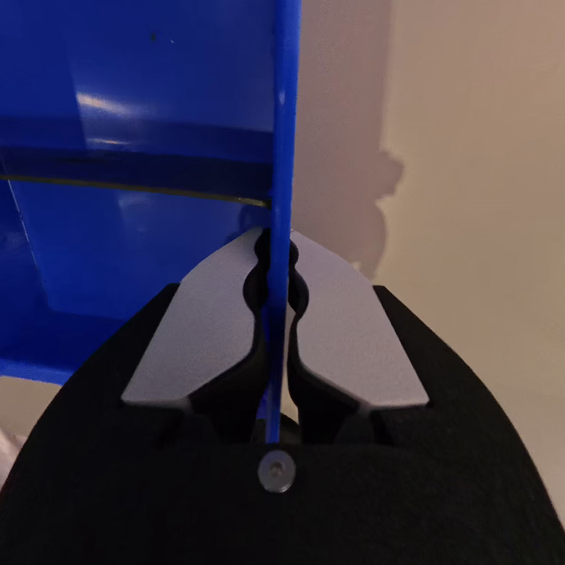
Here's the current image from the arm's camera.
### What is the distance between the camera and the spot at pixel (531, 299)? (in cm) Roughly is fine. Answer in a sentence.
It's roughly 19 centimeters from the lens.

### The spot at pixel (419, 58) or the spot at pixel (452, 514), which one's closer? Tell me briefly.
The spot at pixel (452, 514).

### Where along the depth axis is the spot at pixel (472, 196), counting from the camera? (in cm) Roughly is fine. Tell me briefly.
Estimated at 17 centimeters.

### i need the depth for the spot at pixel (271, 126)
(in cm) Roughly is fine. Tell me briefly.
About 15 centimeters from the camera.

